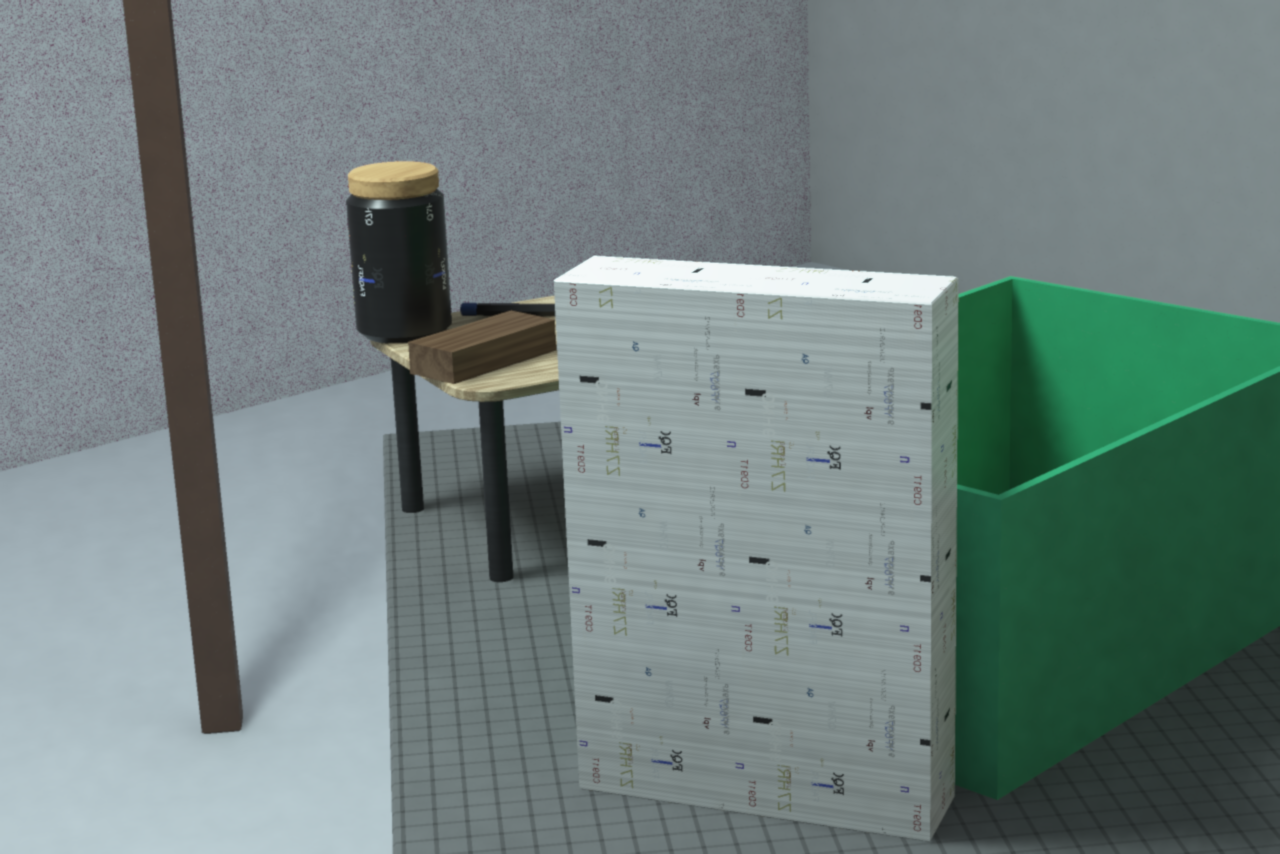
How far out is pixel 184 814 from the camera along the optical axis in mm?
2787

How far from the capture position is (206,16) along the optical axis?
13.709 ft

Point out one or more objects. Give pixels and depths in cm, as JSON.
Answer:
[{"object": "jar", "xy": [398, 251], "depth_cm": 154.2}]

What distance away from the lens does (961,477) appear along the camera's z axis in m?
1.556

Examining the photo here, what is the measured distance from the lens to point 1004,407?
1.579m

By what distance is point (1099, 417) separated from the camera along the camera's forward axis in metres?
1.533

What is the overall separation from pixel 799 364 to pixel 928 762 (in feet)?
0.709

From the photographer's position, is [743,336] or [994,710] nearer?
[743,336]

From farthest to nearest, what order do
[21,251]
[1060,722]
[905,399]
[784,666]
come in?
[21,251] > [1060,722] > [784,666] > [905,399]

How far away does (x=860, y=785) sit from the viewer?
3.767 feet

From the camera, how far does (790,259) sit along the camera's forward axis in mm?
5341

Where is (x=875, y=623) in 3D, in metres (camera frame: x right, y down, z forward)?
(0.118, 0.099, 1.117)

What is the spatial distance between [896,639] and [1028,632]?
9.7cm

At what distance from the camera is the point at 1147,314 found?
1.485 meters

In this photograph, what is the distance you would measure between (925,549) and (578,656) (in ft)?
0.678

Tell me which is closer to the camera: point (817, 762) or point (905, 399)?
point (905, 399)

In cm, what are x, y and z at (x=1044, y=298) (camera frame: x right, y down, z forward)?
(28.0, -8.9, 154.1)

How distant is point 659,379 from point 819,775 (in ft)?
0.735
